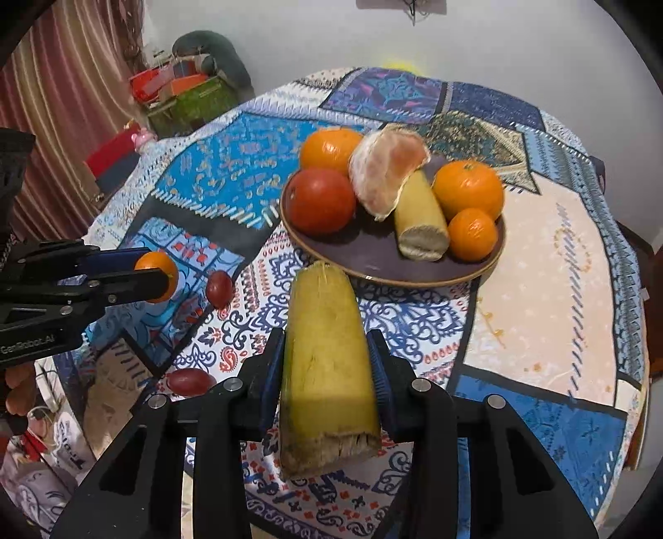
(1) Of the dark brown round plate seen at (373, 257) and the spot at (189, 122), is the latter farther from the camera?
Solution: yes
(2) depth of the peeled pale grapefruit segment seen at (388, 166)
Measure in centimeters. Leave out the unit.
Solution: 16.8
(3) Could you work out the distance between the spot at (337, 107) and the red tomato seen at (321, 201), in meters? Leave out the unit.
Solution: 0.335
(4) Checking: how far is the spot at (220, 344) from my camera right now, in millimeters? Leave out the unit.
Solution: 158
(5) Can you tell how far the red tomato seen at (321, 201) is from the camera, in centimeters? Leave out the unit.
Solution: 15.9
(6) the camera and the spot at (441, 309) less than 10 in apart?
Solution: yes
